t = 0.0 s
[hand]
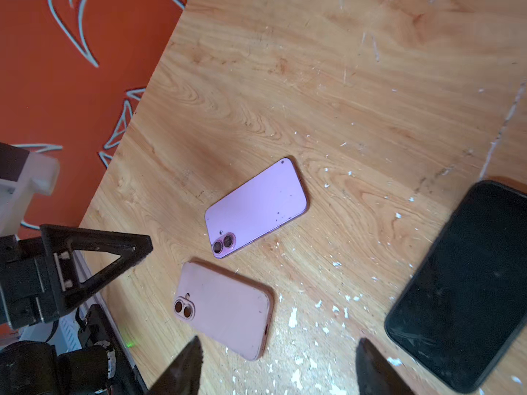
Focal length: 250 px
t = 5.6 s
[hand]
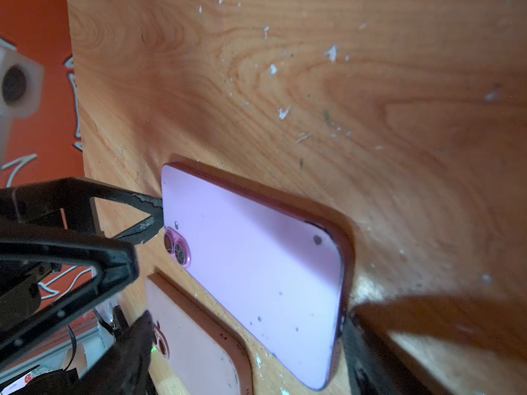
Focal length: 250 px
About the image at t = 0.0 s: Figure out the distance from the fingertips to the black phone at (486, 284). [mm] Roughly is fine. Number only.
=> 188
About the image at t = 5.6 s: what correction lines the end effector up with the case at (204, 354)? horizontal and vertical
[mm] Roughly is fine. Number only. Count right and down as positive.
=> (-28, +90)
